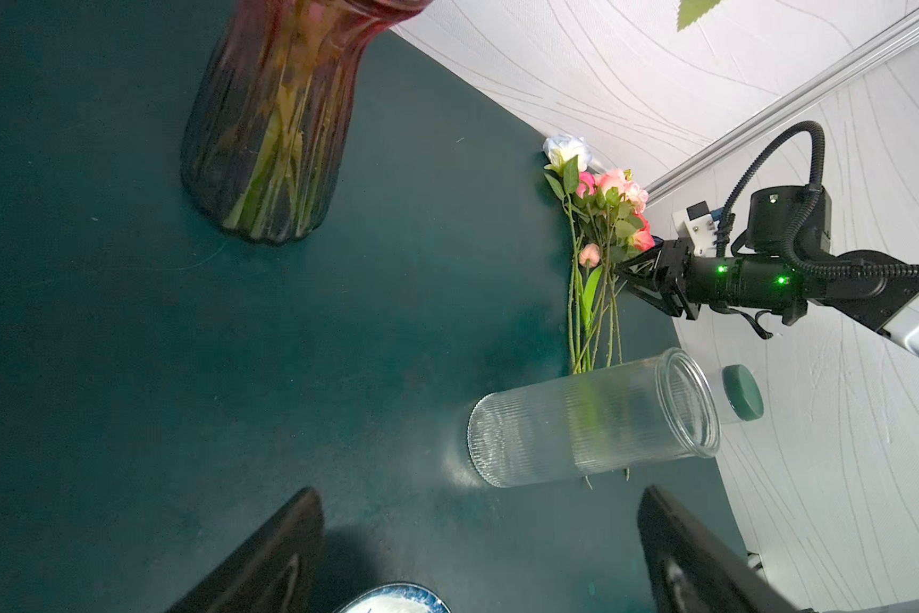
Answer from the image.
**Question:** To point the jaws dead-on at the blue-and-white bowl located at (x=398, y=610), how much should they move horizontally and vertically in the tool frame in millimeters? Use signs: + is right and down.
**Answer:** [-54, 184]

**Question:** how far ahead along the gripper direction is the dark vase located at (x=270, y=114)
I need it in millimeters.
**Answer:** 177

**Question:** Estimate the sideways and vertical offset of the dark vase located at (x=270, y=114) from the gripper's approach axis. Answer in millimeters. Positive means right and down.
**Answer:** [-125, -89]

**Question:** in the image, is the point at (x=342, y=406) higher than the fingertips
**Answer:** yep

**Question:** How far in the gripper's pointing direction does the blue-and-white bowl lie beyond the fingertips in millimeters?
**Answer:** 63

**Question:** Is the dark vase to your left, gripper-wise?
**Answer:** yep

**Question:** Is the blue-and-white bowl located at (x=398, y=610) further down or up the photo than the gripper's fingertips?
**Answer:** down

